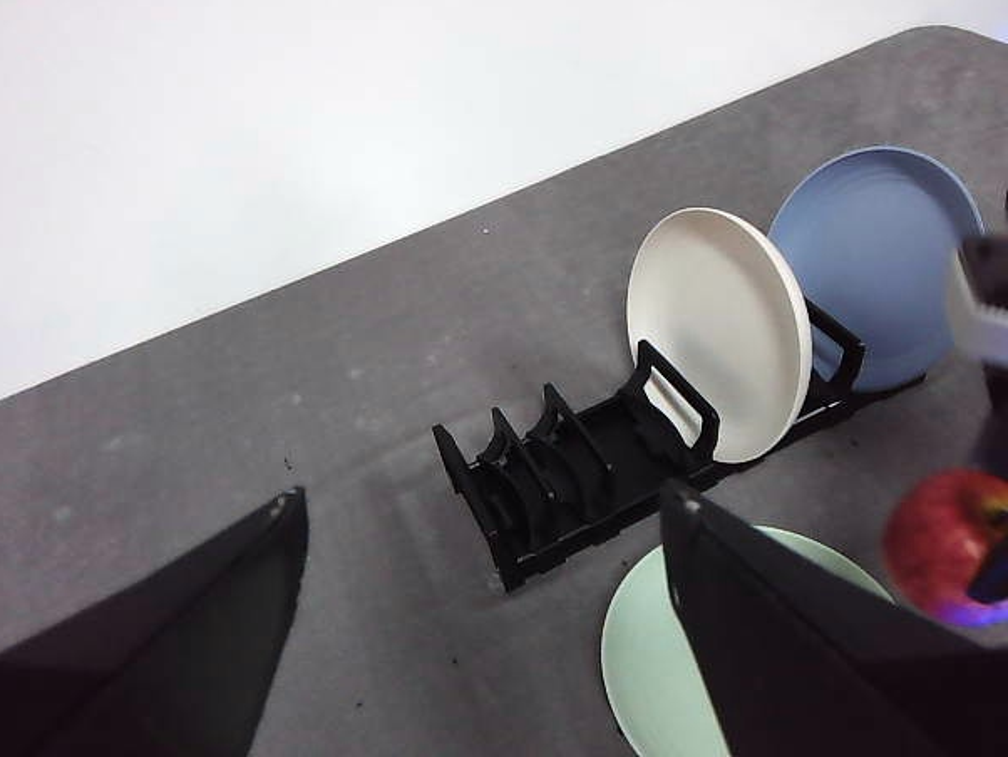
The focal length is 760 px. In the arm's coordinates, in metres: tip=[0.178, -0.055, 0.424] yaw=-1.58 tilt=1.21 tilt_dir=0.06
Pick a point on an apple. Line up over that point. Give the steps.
Apple: at (946, 543)
Spot straight below the gripper: below the image
Error right in the image ≈ 0.176 m
Error up in the image ≈ 0.125 m
Image right, in the arm's axes = (cos(yaw), sin(yaw)) = (cos(-1.58), sin(-1.58)) = (-0.009, -1.000)
Image up, in the arm's axes = (-sin(yaw), cos(yaw)) = (1.000, -0.009)
Move = error right × image right + error up × image up = 0.176 × (-0.009, -1.000) + 0.125 × (1.000, -0.009) = (0.123, -0.177) m
Target = tip + move = (0.178, -0.055) + (0.123, -0.177) = (0.301, -0.232) m
Distance to move = √(0.123² + (-0.177)²) = 0.216 m
Already lined up (within 0.02 m)? 0.216 ≥ 0.02, so no
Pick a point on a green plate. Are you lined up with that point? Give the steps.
Green plate: at (673, 659)
Spot straight below the gripper: below the image
Error right in the image ≈ 0.058 m
Error up in the image ≈ 0.173 m
Image right, in the arm's axes = (cos(yaw), sin(yaw)) = (cos(-1.58), sin(-1.58)) = (-0.009, -1.000)
Image up, in the arm's axes = (-sin(yaw), cos(yaw)) = (1.000, -0.009)
Move = error right × image right + error up × image up = 0.058 × (-0.009, -1.000) + 0.173 × (1.000, -0.009) = (0.172, -0.060) m
Target = tip + move = (0.178, -0.055) + (0.172, -0.060) = (0.350, -0.115) m
Distance to move = √(0.172² + (-0.060)²) = 0.182 m
Lined up (within 0.02 m)? 0.182 ≥ 0.02, so no
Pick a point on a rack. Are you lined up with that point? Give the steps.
Rack: at (606, 464)
Spot straight below the gripper: below the image
Error right in the image ≈ 0.031 m
Error up in the image ≈ 0.285 m
Image right, in the arm's axes = (cos(yaw), sin(yaw)) = (cos(-1.58), sin(-1.58)) = (-0.009, -1.000)
Image up, in the arm's axes = (-sin(yaw), cos(yaw)) = (1.000, -0.009)
Move = error right × image right + error up × image up = 0.031 × (-0.009, -1.000) + 0.285 × (1.000, -0.009) = (0.285, -0.034) m
Target = tip + move = (0.178, -0.055) + (0.285, -0.034) = (0.463, -0.089) m
Distance to move = √(0.285² + (-0.034)²) = 0.287 m
Lined up (within 0.02 m)? 0.287 ≥ 0.02, so no
